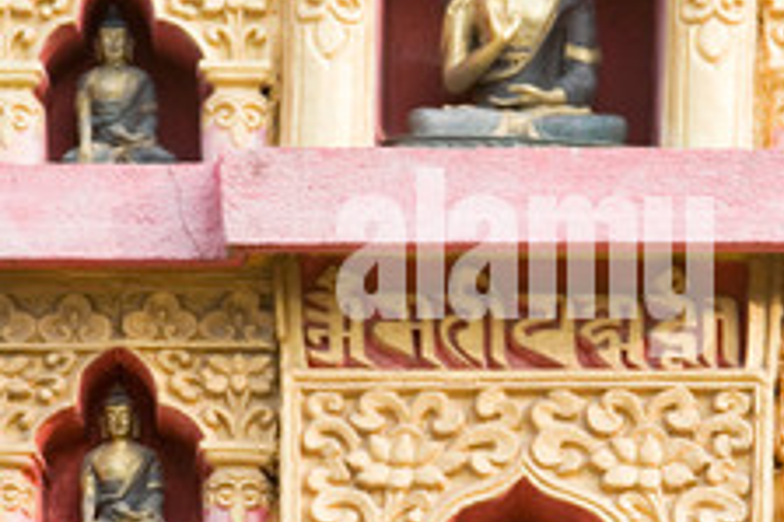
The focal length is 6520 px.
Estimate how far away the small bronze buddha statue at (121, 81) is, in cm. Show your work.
Opposite edges: (113, 5), (113, 164)
True span ≈ 40.2 cm
Span in pixels = 164 - 5 = 159 px
Distance from the camera = focal length * true span / span in pixels = 6520 * 40.2 / 159 = 1648.5 cm
